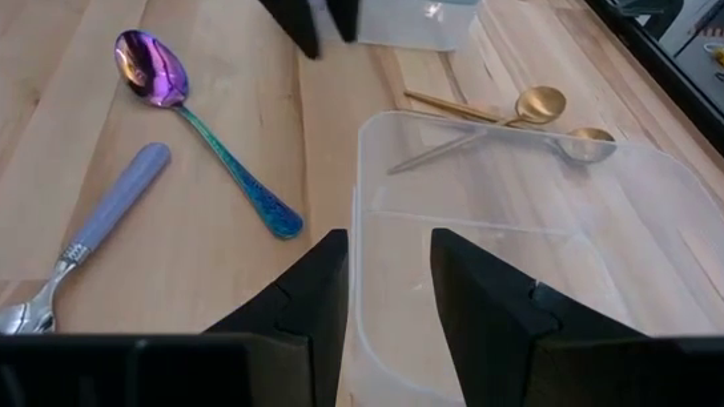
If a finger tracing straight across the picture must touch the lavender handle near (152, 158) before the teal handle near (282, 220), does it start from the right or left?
left

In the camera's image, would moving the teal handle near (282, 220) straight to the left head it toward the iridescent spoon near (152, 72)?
yes

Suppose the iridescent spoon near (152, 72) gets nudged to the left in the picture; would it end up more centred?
no

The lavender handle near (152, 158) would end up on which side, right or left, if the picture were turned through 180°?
right

